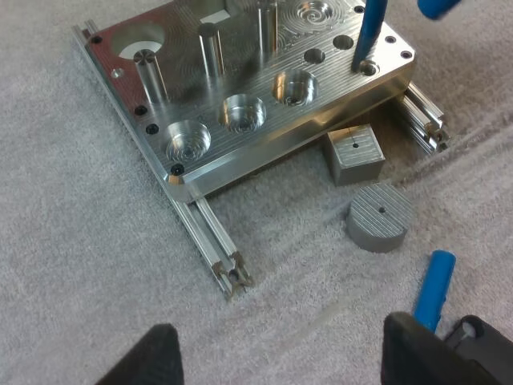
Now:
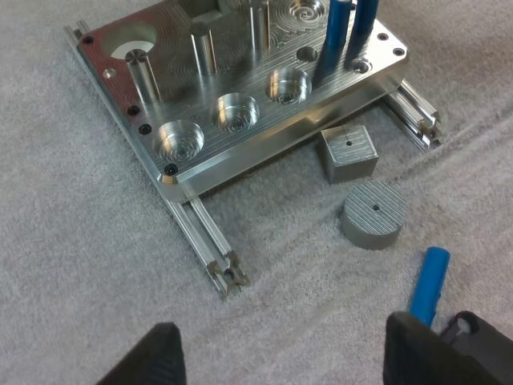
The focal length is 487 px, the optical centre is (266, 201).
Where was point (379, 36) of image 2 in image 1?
[387, 39]
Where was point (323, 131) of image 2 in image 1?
[329, 133]
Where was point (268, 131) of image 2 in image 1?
[274, 133]
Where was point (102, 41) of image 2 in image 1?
[110, 41]
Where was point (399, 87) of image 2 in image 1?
[406, 90]
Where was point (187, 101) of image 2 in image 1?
[195, 101]
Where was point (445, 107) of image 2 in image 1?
[452, 111]
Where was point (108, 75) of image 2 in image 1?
[116, 75]
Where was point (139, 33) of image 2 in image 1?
[148, 33]
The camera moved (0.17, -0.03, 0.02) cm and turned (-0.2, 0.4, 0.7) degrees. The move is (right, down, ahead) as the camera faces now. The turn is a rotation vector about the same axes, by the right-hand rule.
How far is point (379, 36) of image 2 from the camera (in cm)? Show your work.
Same point in image 1: (387, 39)
Lens distortion: small
Corrected for the turn = (387, 39) rotated by (0.2, -0.4, -0.7) degrees = (382, 36)
Disparity in x = 382 − 379 = 3 px, too small to triangulate
Estimated depth ≈ 43.8 cm
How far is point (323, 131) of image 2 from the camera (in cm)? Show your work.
Same point in image 1: (329, 133)
Lens distortion: small
Corrected for the turn = (329, 133) rotated by (0.2, -0.4, -0.7) degrees = (325, 131)
Disparity in x = 325 − 323 = 2 px, too small to triangulate
Estimated depth ≈ 42.1 cm
